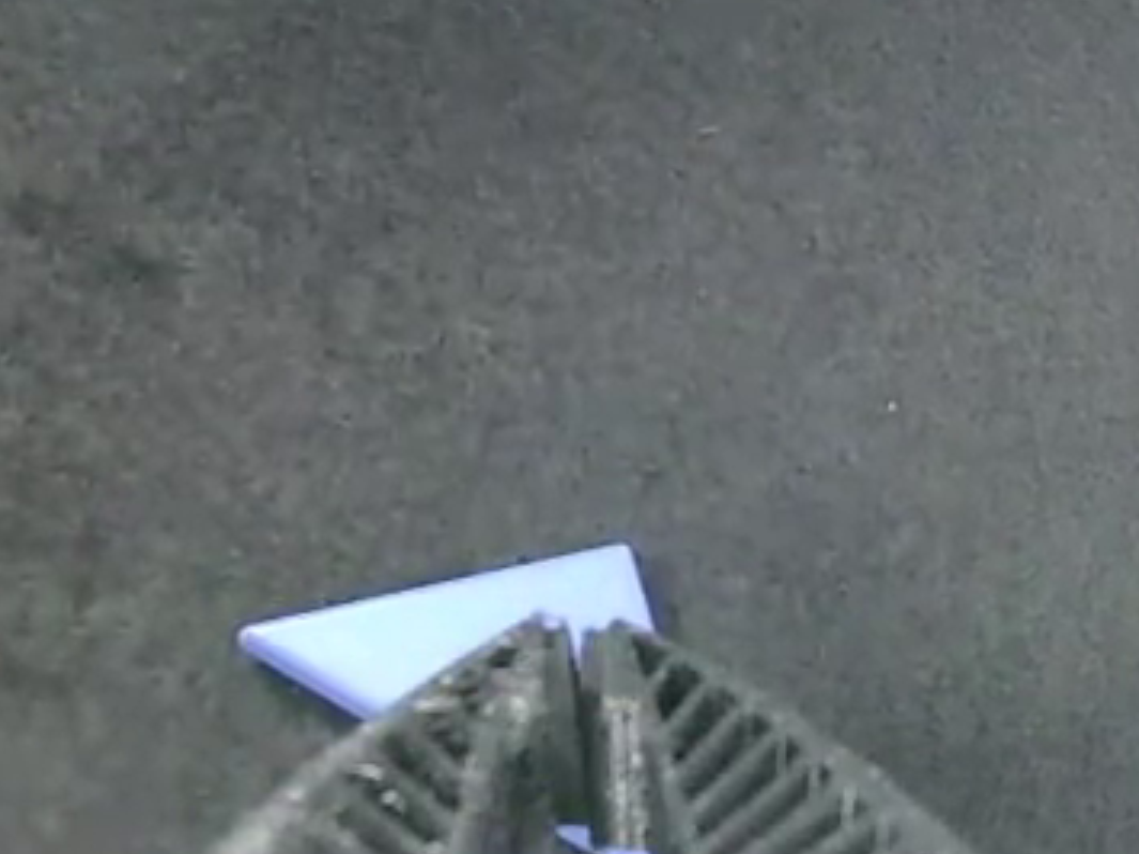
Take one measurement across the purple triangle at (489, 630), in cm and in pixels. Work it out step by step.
Physical size ≈ 4.4 cm
Endpoints: (281, 676), (645, 596)
Size in pixels = √((645 − 281)² + (676 − 596)²) = 373 px
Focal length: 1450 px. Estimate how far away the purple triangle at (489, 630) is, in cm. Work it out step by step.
Depth = focal length × physical size / size in pixels = 1450 × 4.4 / 373 = 17.1 cm
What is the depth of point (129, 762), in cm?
16.9
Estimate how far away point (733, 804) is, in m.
0.11
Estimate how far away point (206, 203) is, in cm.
19.9
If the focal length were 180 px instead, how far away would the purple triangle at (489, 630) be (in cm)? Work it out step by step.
Depth = focal length × physical size / size in pixels = 180 × 4.4 / 373 = 2.1 cm
